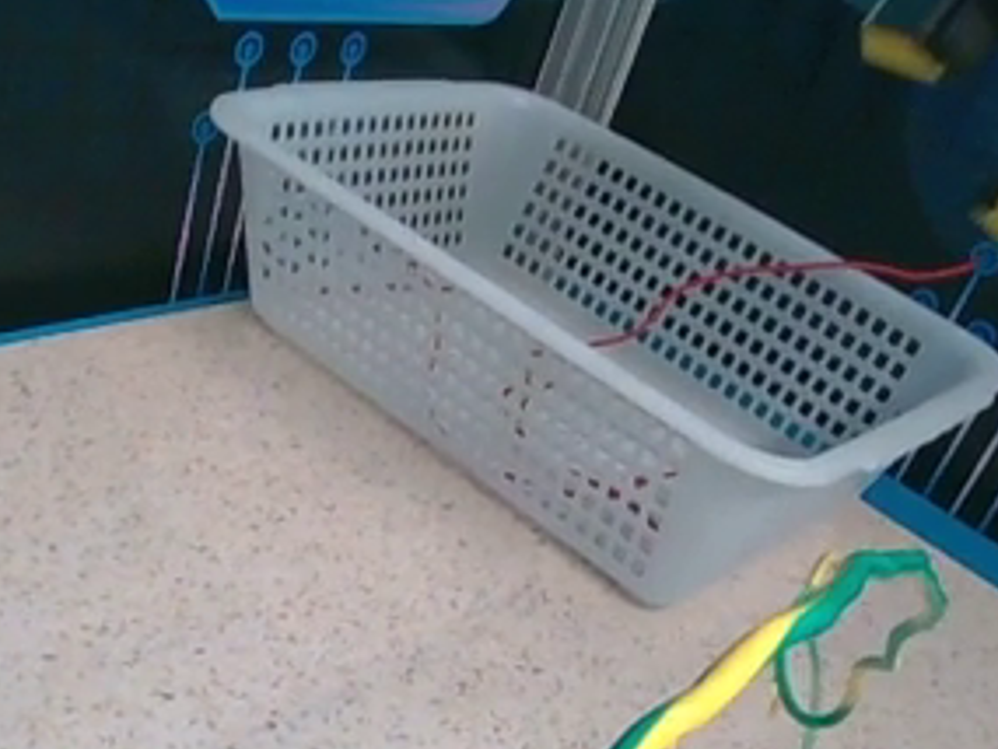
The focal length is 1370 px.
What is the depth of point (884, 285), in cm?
71.1
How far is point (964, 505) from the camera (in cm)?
77.9
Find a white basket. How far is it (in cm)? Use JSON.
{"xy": [810, 369], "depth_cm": 73.2}
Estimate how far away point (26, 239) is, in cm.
62.9
